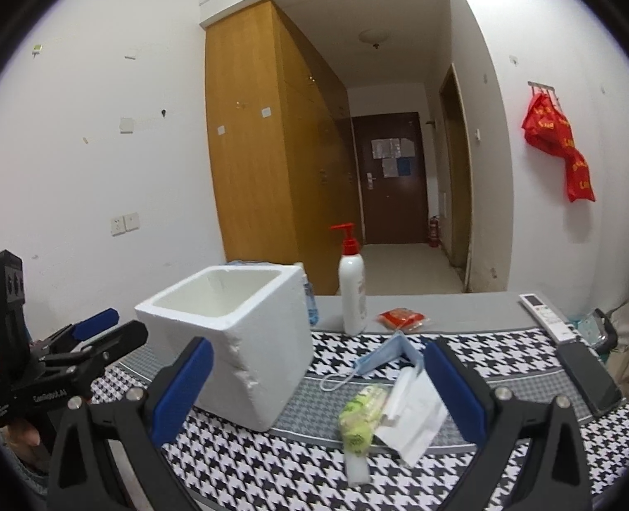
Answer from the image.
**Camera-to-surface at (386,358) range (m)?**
0.35 m

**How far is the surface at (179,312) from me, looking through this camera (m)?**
0.24 m

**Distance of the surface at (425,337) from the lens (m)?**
0.39 m

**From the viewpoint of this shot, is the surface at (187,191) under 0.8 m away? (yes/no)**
no

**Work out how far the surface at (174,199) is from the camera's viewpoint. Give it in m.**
1.31 m

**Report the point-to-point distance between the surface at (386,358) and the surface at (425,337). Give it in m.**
0.10 m

